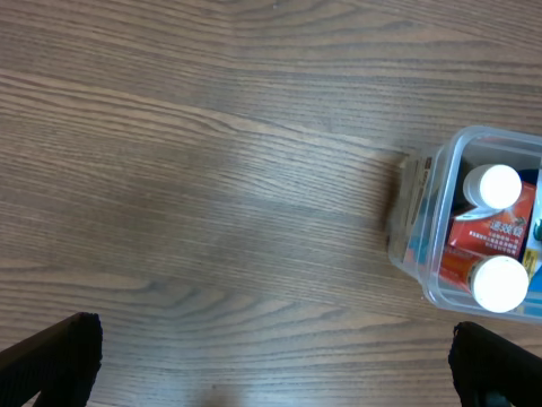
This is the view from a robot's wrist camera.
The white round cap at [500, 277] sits 22 cm from the camera.
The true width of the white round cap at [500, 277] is 3 cm.
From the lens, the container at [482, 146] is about 27 cm away.
